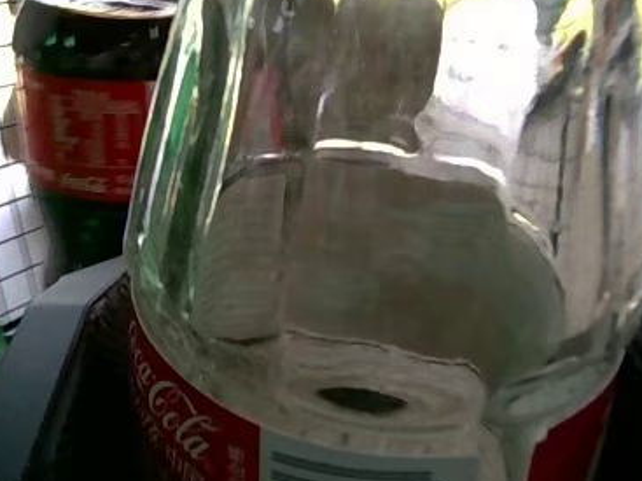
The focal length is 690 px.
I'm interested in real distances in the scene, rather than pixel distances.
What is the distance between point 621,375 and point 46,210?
0.148m

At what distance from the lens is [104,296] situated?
7.4 centimetres

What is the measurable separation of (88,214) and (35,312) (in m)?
0.106

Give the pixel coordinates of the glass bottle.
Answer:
(371, 331)

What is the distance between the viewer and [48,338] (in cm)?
6.8

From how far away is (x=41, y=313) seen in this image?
0.072 meters

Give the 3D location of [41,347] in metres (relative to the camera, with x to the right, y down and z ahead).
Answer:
(-0.028, 0.011, 0.067)

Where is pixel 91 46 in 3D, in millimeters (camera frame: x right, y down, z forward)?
(-54, -46, 158)

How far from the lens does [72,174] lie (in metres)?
0.168

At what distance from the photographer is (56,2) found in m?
0.157

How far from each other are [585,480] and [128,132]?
5.15 inches

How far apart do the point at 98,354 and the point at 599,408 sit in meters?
0.049

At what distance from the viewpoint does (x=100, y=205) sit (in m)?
0.172

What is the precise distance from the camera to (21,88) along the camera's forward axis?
0.164m

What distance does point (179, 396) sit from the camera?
61mm
